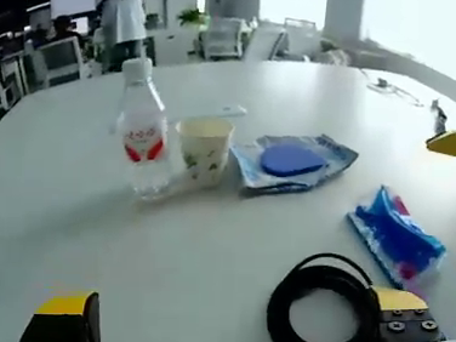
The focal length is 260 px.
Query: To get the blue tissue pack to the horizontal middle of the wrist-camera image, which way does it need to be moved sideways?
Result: left
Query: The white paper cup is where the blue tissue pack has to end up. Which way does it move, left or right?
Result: left
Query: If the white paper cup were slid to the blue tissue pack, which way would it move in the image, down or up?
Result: down
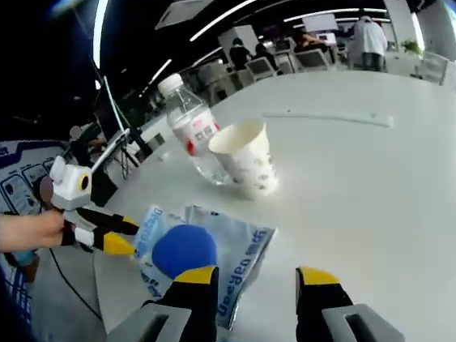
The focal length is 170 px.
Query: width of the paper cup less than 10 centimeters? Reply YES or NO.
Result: YES
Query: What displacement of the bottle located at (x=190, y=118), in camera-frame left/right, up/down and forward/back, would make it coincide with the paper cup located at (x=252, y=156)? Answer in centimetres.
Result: right 7.6 centimeters / down 5.6 centimeters / back 2.3 centimeters
